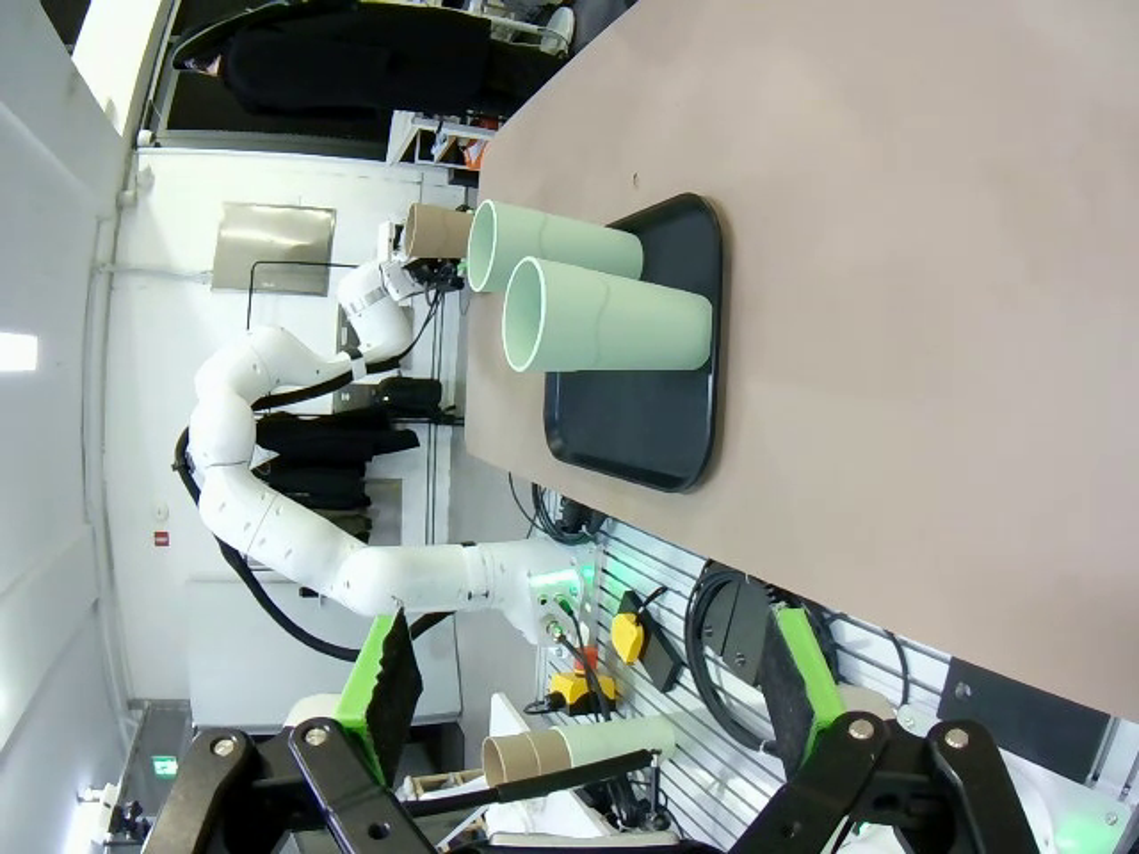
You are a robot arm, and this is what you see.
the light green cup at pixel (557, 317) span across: 72 millimeters
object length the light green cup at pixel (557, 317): 168 millimeters
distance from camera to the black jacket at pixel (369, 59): 1938 millimeters
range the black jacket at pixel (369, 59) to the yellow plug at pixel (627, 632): 2117 millimeters
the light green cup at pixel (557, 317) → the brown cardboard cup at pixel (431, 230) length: 589 millimeters
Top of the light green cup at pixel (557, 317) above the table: 162 millimeters
